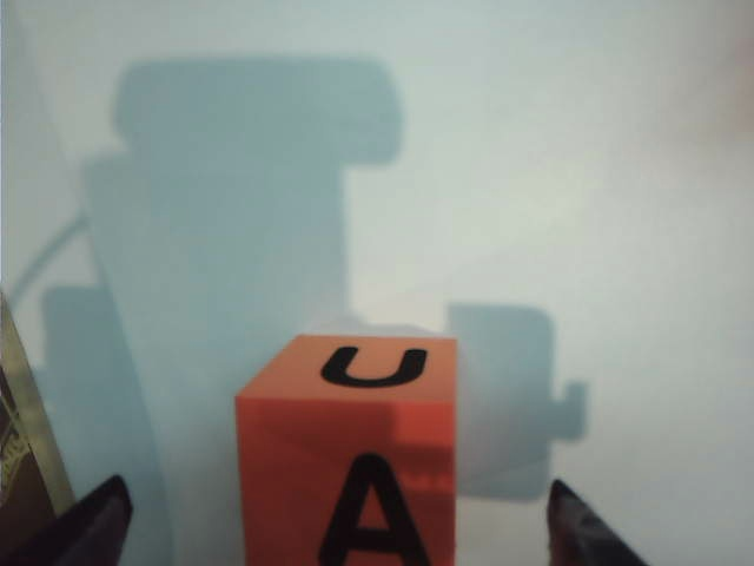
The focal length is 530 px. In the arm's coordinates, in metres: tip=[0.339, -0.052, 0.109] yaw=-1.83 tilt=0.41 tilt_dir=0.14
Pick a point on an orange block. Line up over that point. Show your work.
Orange block: pixel (348, 453)
Where the gripper would land: (366, 435)
Offset right in the picture ≈ -0.005 m
Offset up in the picture ≈ -0.004 m
Picture right, in the arm's axes = (cos(yaw), sin(yaw)) = (cos(-1.83), sin(-1.83)) = (-0.256, -0.967)
Picture up, in the arm's axes = (-sin(yaw), cos(yaw)) = (0.967, -0.256)
Move = offset right × picture right + offset up × picture up = -0.005 × (-0.256, -0.967) + (-0.004) × (0.967, -0.256) = (-0.003, 0.006) m
Goal = tip + move = (0.339, -0.052) + (-0.003, 0.006) = (0.336, -0.046) m
Distance to move = √((-0.003)² + 0.006²) = 0.007 m
Lined up already (within 0.02 m)? 0.007 < 0.02, so yes
